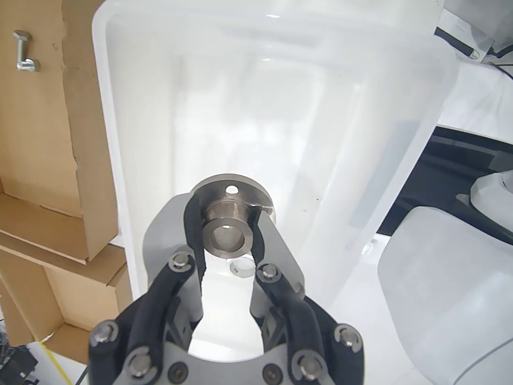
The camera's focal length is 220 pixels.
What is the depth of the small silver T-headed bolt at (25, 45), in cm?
20.9
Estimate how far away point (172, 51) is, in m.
0.199
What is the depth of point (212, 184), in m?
0.121
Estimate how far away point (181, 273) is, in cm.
8.5
